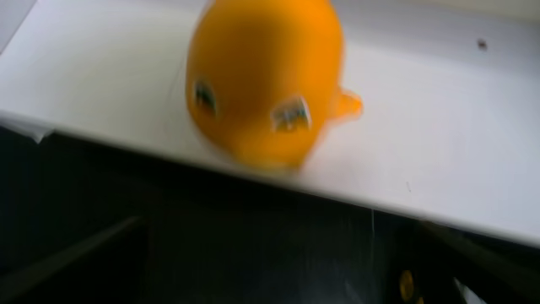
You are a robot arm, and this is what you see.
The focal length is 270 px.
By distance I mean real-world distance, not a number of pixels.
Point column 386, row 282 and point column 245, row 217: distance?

approx. 0.153 m

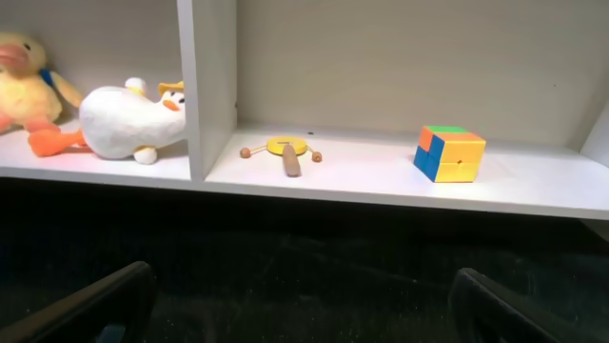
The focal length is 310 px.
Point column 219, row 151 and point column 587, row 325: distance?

approx. 0.416 m

